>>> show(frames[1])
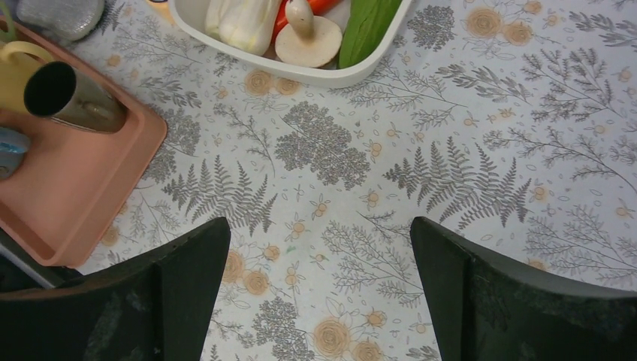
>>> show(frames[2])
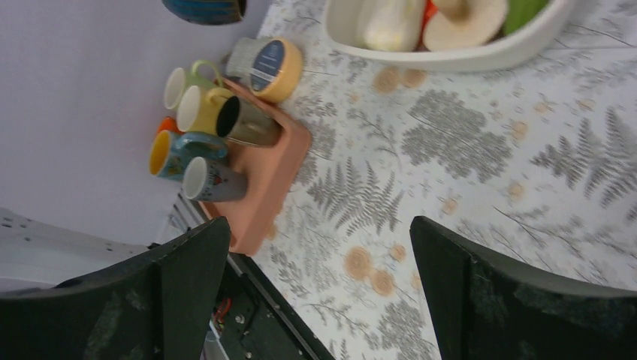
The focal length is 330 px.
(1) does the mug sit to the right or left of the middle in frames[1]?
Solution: Left
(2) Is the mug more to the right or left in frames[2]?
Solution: Left
